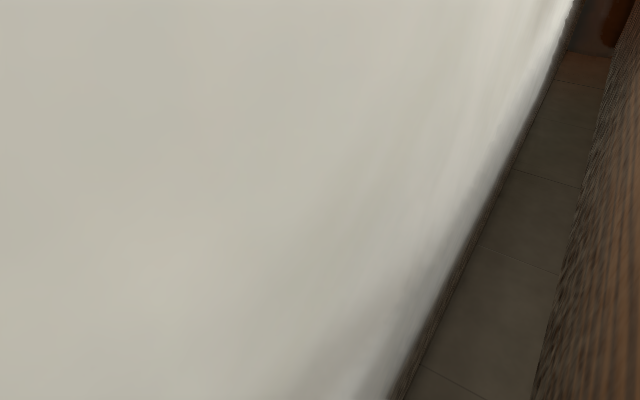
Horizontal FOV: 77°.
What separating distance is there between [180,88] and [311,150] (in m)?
0.08

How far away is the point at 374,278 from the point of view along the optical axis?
0.36 m

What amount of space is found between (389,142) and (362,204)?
0.04 metres

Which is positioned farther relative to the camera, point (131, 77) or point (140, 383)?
point (140, 383)

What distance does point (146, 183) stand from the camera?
0.11 meters

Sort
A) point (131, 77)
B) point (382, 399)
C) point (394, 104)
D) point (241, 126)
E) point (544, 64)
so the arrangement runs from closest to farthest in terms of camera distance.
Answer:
point (131, 77), point (241, 126), point (394, 104), point (382, 399), point (544, 64)

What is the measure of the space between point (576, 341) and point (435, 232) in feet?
1.85

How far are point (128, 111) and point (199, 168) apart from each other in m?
0.03

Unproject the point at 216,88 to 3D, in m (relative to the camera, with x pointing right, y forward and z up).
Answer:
(-0.030, 0.118, 0.033)

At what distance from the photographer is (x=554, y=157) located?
2.08 meters

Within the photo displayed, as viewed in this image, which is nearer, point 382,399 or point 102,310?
point 102,310

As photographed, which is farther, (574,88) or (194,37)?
(574,88)

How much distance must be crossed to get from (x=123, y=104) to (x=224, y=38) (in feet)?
0.12

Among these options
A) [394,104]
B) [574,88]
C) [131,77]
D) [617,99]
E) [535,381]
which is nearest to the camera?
[131,77]

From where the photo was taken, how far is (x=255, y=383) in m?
0.22

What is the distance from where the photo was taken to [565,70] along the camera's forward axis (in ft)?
9.44

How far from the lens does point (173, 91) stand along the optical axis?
0.345 ft

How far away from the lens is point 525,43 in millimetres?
723

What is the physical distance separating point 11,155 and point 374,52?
6.44 inches

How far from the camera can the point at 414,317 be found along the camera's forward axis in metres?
0.73

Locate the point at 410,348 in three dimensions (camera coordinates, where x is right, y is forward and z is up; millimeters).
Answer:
(193, 860, -317)

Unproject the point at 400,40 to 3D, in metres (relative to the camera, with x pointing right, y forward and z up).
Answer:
(0.045, 0.224, 0.088)

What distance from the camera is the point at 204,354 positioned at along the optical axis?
0.16 metres
